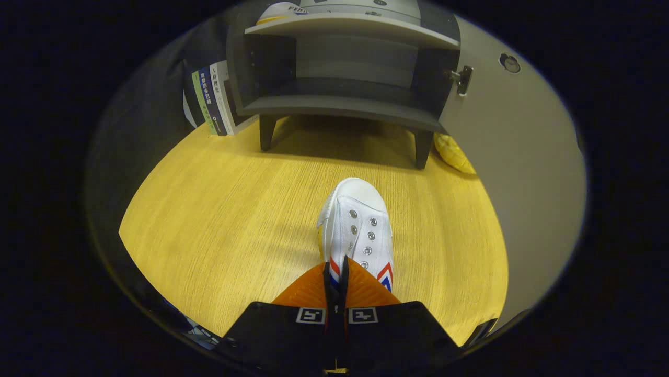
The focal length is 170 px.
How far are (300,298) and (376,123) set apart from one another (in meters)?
0.607

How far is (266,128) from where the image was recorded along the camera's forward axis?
37.1 cm

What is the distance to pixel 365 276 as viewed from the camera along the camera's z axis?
0.108 metres

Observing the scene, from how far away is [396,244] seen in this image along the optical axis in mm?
254

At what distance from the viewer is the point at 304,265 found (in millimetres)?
225

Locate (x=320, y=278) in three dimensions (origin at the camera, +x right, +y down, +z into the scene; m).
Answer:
(-0.014, 0.075, 0.108)

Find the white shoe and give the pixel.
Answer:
(358, 225)

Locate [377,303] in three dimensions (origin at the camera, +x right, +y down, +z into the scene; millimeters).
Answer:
(22, 75, 74)

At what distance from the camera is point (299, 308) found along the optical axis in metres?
0.063

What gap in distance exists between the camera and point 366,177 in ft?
1.178

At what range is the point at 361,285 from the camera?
0.097 m

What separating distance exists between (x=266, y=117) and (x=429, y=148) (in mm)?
401

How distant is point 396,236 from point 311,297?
0.217 metres

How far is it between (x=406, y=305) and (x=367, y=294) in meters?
0.030

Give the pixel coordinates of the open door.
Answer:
(512, 157)

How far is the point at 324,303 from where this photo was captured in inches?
2.97

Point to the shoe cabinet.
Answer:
(345, 104)
